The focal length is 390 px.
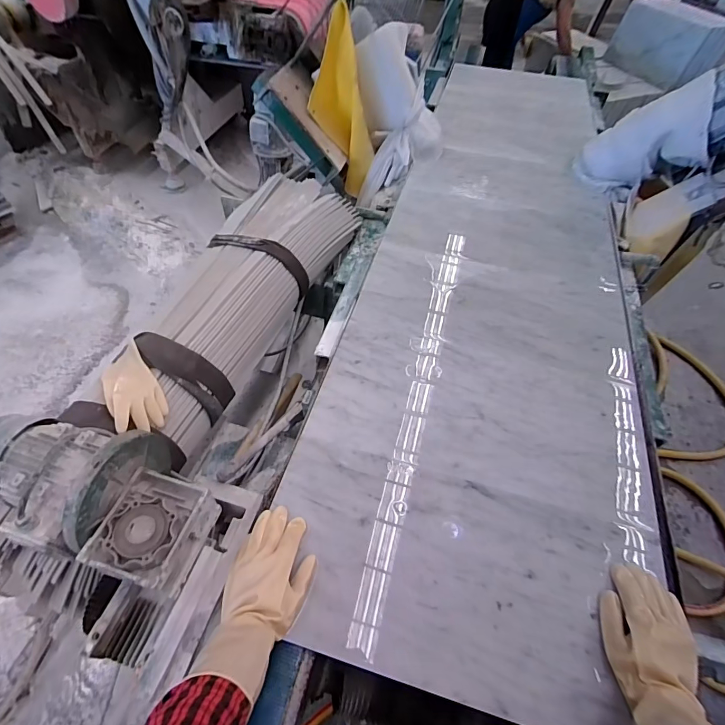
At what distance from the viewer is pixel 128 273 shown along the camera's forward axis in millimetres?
2072

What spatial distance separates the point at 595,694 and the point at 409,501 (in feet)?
1.092

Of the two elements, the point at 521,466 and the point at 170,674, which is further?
the point at 521,466

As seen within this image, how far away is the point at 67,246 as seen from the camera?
7.131ft

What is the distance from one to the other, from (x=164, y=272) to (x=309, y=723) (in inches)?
80.74

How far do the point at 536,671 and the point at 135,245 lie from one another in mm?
2514

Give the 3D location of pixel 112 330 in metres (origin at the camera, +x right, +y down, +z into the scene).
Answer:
(-1.204, -0.140, 1.814)

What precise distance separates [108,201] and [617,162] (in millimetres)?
2568

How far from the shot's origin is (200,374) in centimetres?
85.1

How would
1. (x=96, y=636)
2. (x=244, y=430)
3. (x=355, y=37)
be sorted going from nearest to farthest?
(x=96, y=636)
(x=244, y=430)
(x=355, y=37)

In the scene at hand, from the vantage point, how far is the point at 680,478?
1775 millimetres

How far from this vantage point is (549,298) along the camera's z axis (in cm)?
95.5

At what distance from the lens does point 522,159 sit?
4.700ft

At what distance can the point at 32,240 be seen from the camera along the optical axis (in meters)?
2.182

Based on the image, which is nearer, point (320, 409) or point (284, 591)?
point (284, 591)

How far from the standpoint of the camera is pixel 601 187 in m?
1.288

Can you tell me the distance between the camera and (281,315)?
1.068 m

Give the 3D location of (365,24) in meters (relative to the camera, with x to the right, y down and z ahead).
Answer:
(0.002, -0.942, 1.200)

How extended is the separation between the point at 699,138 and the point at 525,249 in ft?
1.668

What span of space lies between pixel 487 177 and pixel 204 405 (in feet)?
3.779

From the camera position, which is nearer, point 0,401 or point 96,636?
point 96,636

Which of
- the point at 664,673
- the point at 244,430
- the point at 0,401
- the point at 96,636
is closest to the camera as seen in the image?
the point at 664,673

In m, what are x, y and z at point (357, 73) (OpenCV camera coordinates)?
(-0.021, -0.812, 1.198)
